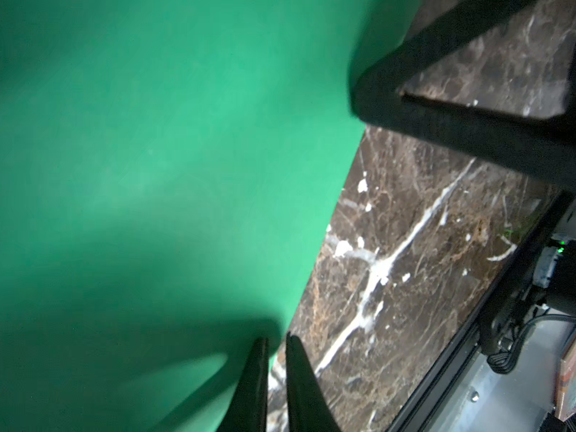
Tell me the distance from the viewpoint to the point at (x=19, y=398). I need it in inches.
In camera coordinates, the point at (x=19, y=398) has a depth of 2.4in.

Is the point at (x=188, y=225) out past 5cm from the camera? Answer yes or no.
yes

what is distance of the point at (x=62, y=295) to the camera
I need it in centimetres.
Looking through the camera, the point at (x=62, y=295) is about 5.9cm away.

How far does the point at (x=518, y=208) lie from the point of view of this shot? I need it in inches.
Measured from the camera, the point at (x=518, y=208) is 8.6in away.

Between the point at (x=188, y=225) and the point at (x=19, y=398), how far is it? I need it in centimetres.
Straight-line distance, the point at (x=19, y=398) to the point at (x=188, y=225): 6.1cm.

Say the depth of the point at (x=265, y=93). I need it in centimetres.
Seen from the camera, the point at (x=265, y=93) lies at a depth of 6.6cm.

